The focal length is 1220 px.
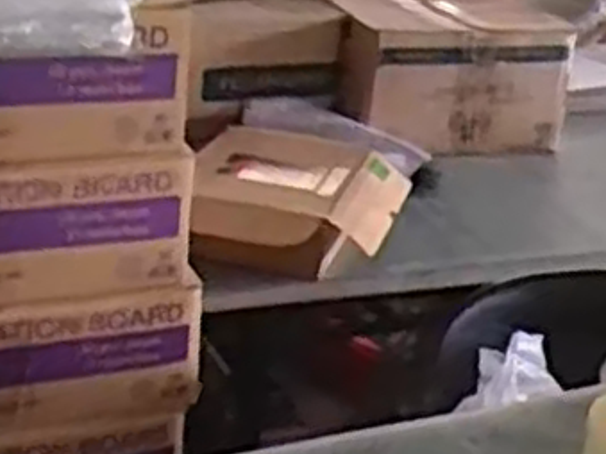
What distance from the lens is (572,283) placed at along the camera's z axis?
1426 mm

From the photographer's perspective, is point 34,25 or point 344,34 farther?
point 344,34

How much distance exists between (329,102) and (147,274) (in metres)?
0.852

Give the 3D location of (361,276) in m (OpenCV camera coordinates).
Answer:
(0.075, 0.063, 1.562)

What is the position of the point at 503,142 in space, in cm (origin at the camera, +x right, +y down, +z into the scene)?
(32.4, -13.8, 199.4)

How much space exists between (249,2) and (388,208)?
968mm

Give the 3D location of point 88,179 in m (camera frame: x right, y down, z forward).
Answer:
(-0.210, -0.046, 1.184)

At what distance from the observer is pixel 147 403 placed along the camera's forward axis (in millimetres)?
1314

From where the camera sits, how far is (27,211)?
1164 mm

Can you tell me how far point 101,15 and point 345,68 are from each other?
0.971 metres

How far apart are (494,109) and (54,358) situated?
0.966 metres

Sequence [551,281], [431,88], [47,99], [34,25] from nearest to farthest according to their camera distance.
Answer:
[34,25] → [47,99] → [551,281] → [431,88]

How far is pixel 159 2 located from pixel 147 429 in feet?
1.541

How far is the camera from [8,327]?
120.8cm

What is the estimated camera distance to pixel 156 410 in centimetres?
131.8

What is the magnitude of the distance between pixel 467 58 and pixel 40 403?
975mm

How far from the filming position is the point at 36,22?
41.84 inches

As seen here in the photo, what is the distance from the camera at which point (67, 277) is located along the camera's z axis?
121.7 centimetres

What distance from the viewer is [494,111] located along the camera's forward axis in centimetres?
196.4

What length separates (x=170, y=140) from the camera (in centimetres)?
121.2

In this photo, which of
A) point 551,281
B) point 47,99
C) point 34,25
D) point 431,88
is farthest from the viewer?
point 431,88

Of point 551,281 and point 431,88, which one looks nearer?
point 551,281

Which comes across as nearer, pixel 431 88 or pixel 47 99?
pixel 47 99
